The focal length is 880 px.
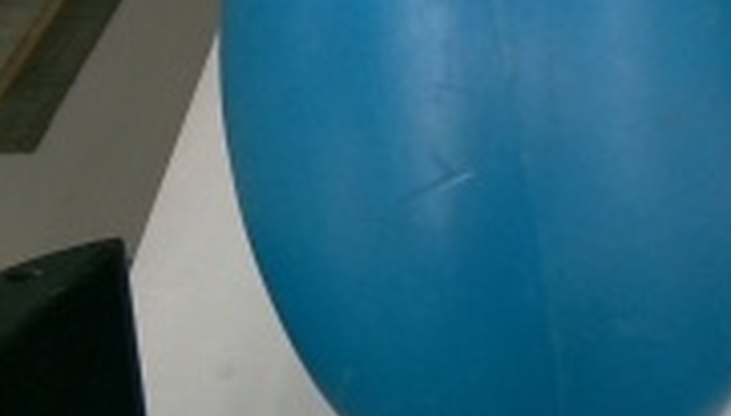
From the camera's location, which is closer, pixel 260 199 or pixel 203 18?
pixel 260 199

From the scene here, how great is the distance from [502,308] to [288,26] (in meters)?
0.030

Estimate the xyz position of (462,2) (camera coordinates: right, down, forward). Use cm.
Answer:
(0.8, -1.6, 6.7)

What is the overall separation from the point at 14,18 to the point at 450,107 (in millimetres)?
1696

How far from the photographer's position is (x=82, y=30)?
1.604m

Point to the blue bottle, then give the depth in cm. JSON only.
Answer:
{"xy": [502, 199], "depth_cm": 6.6}

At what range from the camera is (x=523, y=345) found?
6.7 centimetres

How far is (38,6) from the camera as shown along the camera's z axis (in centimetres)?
163.0

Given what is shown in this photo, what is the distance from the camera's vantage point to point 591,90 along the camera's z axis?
65 mm

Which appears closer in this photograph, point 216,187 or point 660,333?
point 660,333

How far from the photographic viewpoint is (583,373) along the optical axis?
0.067m

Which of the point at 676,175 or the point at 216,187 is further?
the point at 216,187

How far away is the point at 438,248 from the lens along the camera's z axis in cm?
6.7

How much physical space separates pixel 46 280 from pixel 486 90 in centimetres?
4.5

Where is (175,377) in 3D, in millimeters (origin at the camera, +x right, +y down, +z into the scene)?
(-53, 49, 258)

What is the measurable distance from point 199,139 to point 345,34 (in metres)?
0.263

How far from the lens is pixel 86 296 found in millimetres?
85

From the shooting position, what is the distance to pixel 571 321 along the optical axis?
66 mm
